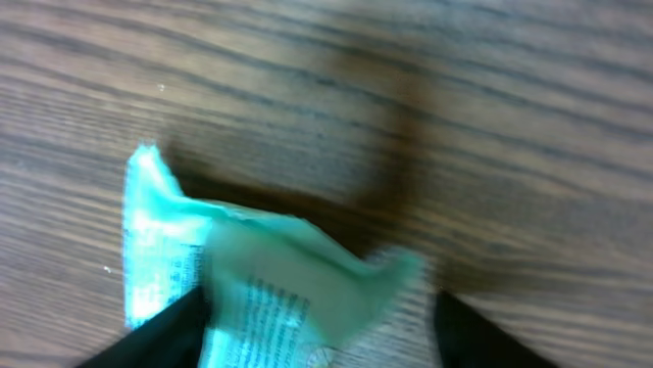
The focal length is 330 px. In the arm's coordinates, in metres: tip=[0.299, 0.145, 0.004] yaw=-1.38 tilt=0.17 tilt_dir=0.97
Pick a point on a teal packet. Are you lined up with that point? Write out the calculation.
Teal packet: pixel (298, 294)
Where the gripper would land: (322, 304)
Error right in the picture ~ -0.006 m
Error up in the picture ~ 0.006 m
Picture right, in the arm's axes = (cos(yaw), sin(yaw)) = (cos(-1.38), sin(-1.38)) = (0.190, -0.982)
Picture up, in the arm's axes = (-sin(yaw), cos(yaw)) = (0.982, 0.190)
Move = error right * picture right + error up * picture up = -0.006 * (0.190, -0.982) + 0.006 * (0.982, 0.190) = (0.005, 0.007) m
Goal = tip + move = (0.299, 0.145) + (0.005, 0.007) = (0.304, 0.152) m
Length of the move = sqrt(0.005**2 + 0.007**2) = 0.009 m
Lined up (within 0.02 m)? 0.009 < 0.02, so yes
